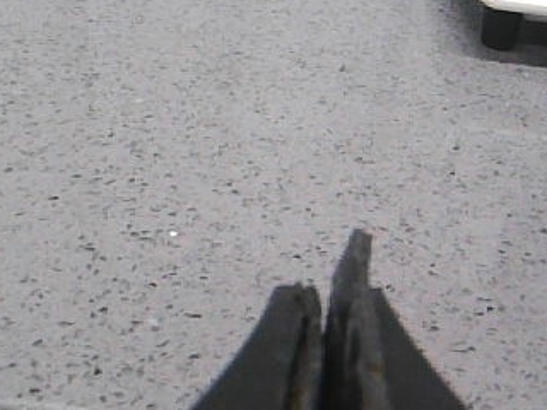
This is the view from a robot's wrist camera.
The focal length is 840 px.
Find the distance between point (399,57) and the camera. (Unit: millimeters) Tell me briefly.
The range from the camera to point (399,57) is 377 millimeters.

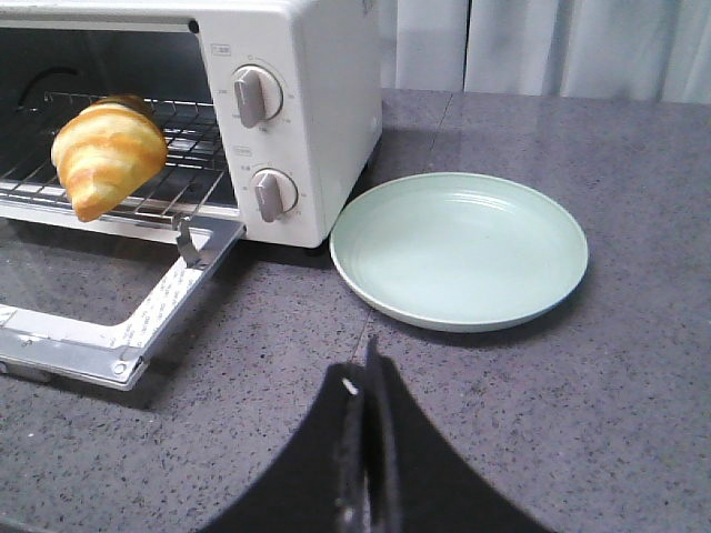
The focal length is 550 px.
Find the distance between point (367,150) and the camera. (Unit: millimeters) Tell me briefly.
The range from the camera to point (367,150) is 517 millimeters.

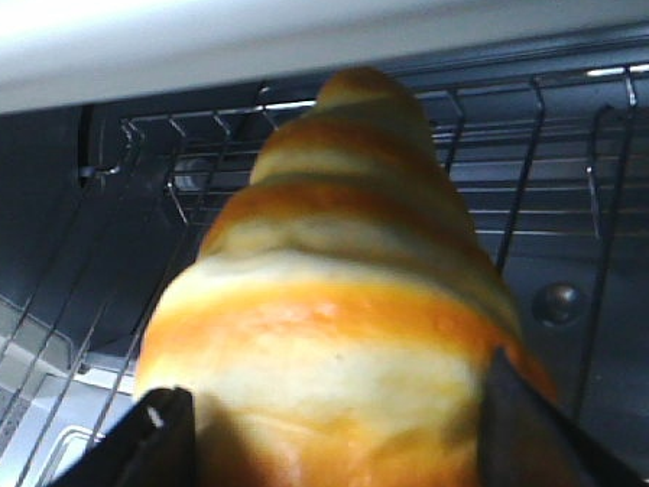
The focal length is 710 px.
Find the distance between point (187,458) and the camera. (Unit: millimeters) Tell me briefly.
The range from the camera to point (187,458) is 109 millimeters.

